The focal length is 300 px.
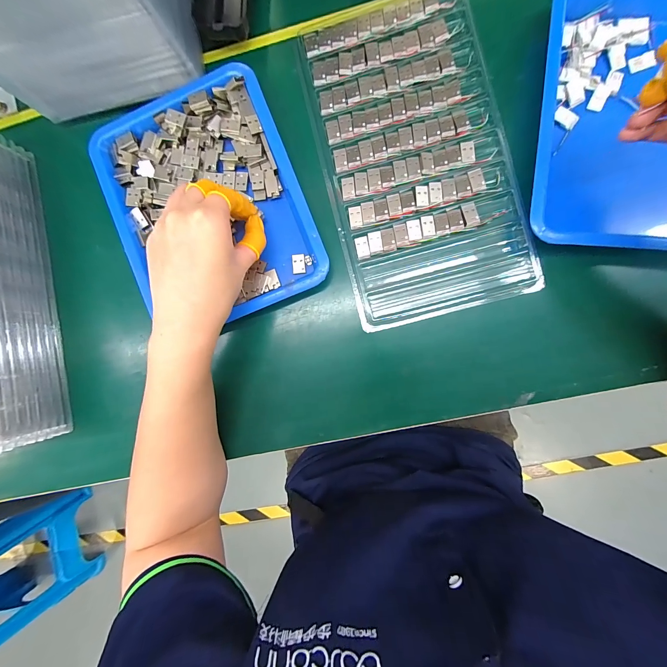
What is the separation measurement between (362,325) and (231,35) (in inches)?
11.47

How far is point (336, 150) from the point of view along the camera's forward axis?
0.916 ft

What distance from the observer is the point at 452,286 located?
0.277 metres

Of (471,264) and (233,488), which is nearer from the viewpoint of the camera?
(471,264)

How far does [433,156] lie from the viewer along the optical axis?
270 millimetres

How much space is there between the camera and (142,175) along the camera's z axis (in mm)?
288

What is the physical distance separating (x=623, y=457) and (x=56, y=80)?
1.475 meters

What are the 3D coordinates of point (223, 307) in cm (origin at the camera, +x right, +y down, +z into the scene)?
(-8.4, -2.0, 22.5)

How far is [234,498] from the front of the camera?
1.079 meters

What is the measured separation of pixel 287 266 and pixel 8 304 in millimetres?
258

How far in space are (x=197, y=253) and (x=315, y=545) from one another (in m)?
0.276

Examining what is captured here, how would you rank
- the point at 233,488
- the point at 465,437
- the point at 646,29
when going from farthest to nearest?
the point at 233,488
the point at 465,437
the point at 646,29

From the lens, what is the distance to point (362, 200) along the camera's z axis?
277mm

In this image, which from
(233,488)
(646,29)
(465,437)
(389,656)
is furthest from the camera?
(233,488)

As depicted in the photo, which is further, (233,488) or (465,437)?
(233,488)

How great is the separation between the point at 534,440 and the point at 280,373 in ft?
3.446

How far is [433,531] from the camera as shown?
266mm

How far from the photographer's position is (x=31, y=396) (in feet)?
0.928

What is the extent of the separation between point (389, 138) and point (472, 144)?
7.4 centimetres

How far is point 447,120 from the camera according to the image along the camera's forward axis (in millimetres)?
269

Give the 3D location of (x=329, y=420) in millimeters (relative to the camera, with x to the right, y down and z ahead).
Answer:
(-4, 83, 285)

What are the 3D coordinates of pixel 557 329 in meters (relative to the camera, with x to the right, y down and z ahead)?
(0.208, -0.004, 0.276)

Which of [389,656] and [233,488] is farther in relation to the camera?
[233,488]
